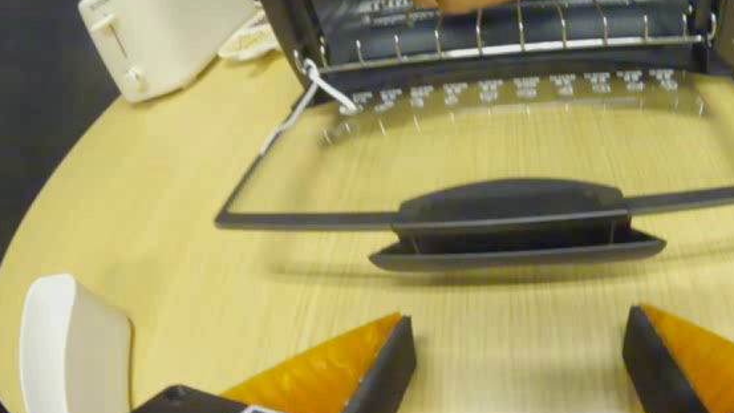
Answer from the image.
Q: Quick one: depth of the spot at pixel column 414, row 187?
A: 9 in
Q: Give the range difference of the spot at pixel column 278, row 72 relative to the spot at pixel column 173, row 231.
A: 5 in
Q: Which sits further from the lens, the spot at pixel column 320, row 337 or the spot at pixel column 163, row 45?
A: the spot at pixel column 163, row 45
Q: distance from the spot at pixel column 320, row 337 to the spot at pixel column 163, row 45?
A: 15 in
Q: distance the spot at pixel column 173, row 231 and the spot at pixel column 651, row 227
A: 11 in
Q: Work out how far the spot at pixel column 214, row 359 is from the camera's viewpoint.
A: 8 in
